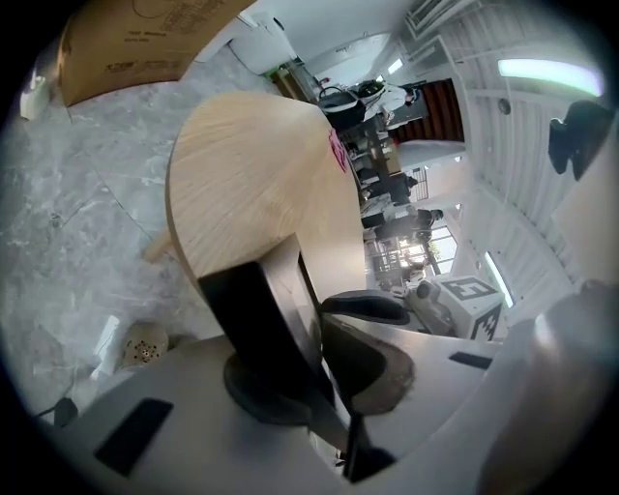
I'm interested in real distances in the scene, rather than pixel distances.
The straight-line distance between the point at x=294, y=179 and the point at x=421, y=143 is 4.28 m.
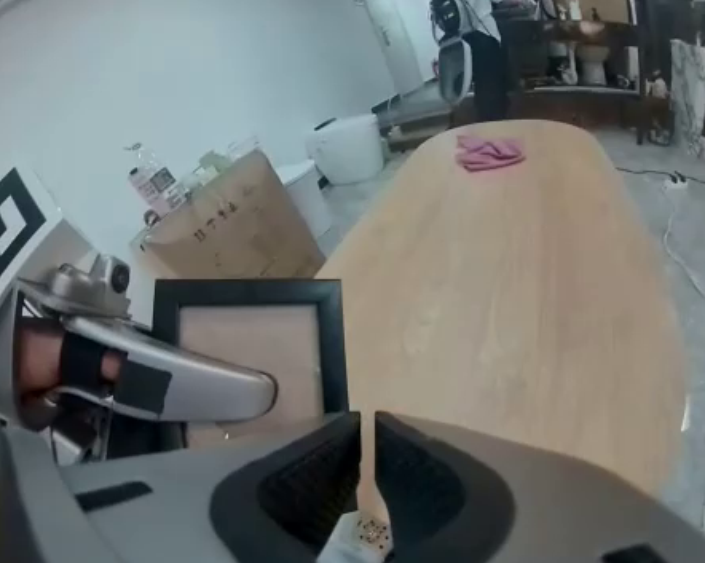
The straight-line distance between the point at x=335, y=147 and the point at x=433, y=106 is 1.30 m.
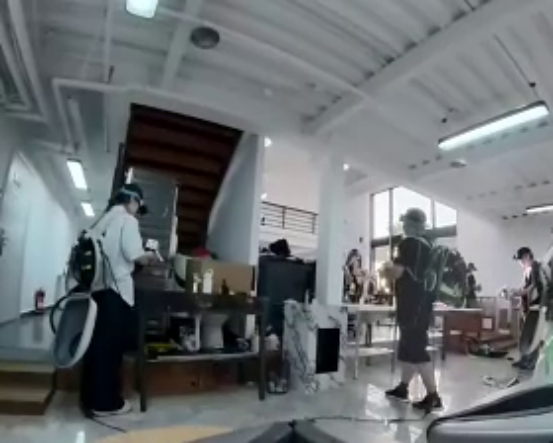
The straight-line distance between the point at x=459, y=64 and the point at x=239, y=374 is 3.35 m.
